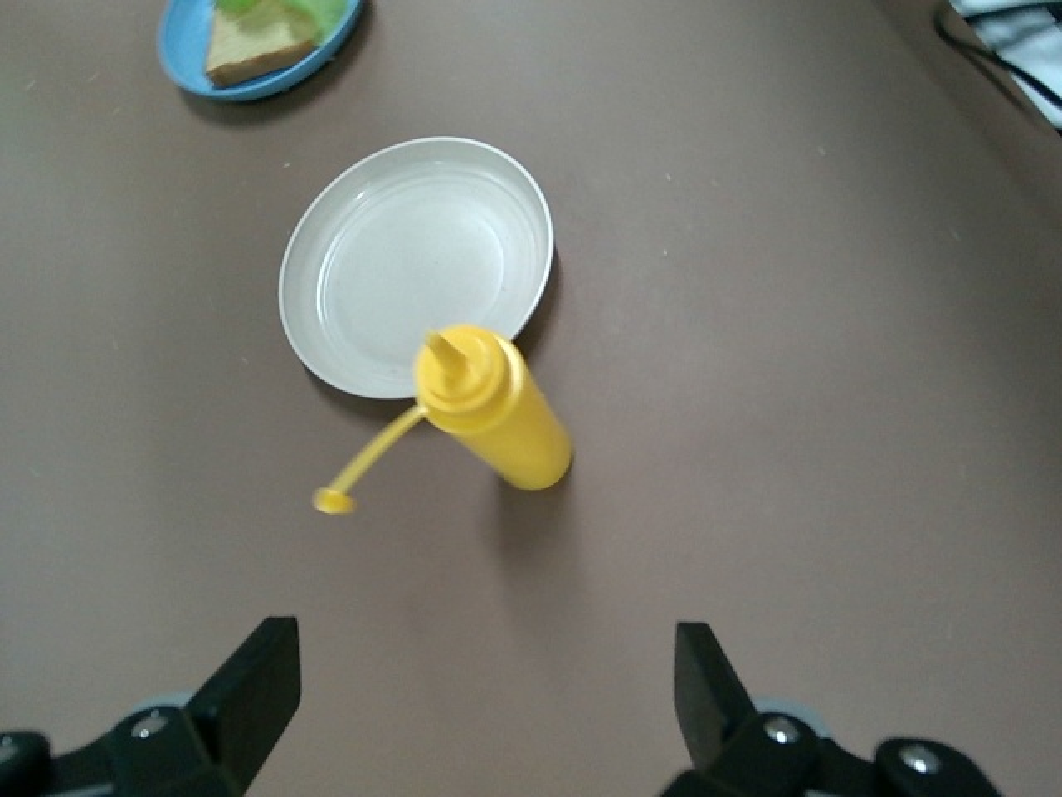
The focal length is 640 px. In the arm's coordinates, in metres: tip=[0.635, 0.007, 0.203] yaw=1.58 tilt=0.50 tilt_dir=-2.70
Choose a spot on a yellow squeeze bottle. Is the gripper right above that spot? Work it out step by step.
Yellow squeeze bottle: pixel (477, 391)
Spot straight below the gripper: (598, 629)
Error right in the image: about -0.025 m
Error up in the image: about 0.090 m
Image right, in the arm's axes = (cos(yaw), sin(yaw)) = (cos(1.58), sin(1.58)) = (-0.009, 1.000)
Image up, in the arm's axes = (-sin(yaw), cos(yaw)) = (-1.000, -0.009)
Move = error right * image right + error up * image up = -0.025 * (-0.009, 1.000) + 0.090 * (-1.000, -0.009) = (-0.090, -0.026) m
Target = tip + move = (0.635, 0.007) + (-0.090, -0.026) = (0.545, -0.019) m
Length of the move = sqrt((-0.090)^2 + (-0.026)^2) = 0.094 m
Lined up (within 0.02 m)? 0.094 >= 0.02, so no
